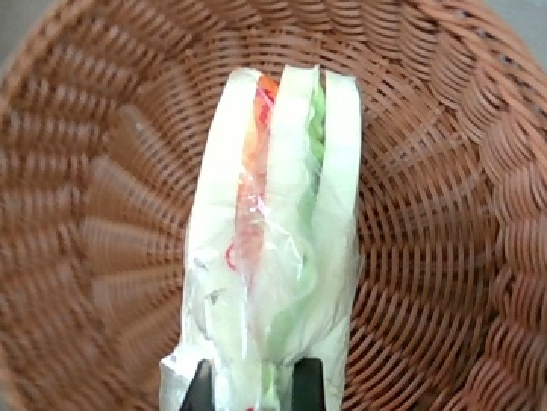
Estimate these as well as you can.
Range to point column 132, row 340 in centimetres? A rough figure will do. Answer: 33 cm.
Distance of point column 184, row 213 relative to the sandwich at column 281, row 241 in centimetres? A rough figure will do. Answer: 15 cm.
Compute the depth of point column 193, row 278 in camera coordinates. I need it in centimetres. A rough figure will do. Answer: 16 cm.
